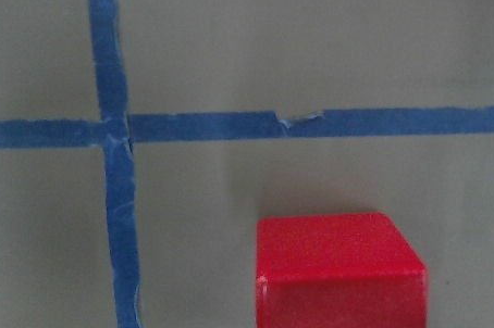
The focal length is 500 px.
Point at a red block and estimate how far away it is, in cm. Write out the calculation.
Location: (342, 282)
Opposite edges: (257, 320), (426, 312)
Span in pixels = sqrt((426 - 257)**2 + (320 - 312)**2) = 169 px
True span ~ 4.8 cm
Distance from the camera = focal length * true span / span in pixels = 500 * 4.8 / 169 = 14.2 cm
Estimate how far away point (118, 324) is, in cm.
19.0
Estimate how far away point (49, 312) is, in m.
0.19
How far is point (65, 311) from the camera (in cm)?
18.7
